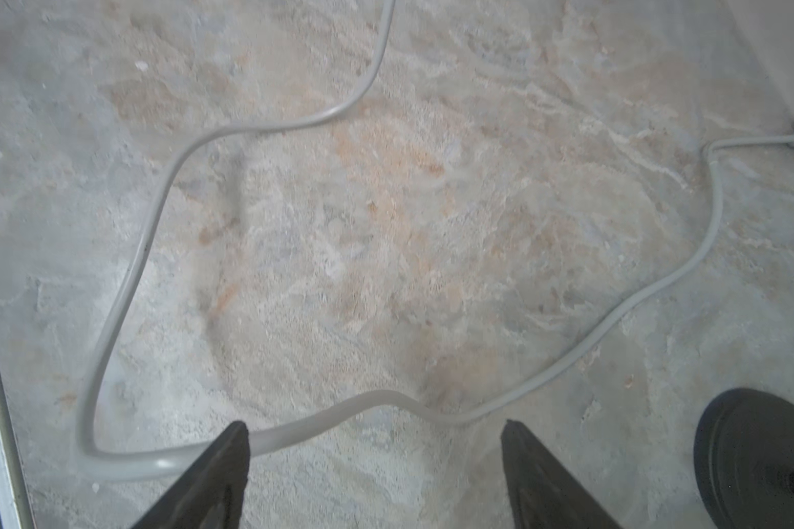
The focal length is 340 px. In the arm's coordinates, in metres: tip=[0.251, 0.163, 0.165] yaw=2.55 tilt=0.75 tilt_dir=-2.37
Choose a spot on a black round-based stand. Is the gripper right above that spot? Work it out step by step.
Black round-based stand: at (765, 463)
Going straight down, the gripper lands at: (335, 375)
Error right in the picture ≈ 0.319 m
Error up in the picture ≈ -0.055 m
Picture right, in the arm's axes = (cos(yaw), sin(yaw)) = (cos(2.55), sin(2.55)) = (-0.830, 0.558)
Picture up, in the arm's axes = (-sin(yaw), cos(yaw)) = (-0.558, -0.830)
Move = error right · picture right + error up · picture up = 0.319 · (-0.830, 0.558) + (-0.055) · (-0.558, -0.830) = (-0.234, 0.224) m
Goal = tip + move = (0.251, 0.163) + (-0.234, 0.224) = (0.017, 0.387) m
Length of the move = √((-0.234)² + 0.224²) = 0.324 m
Lined up (within 0.02 m)? 0.324 ≥ 0.02, so no
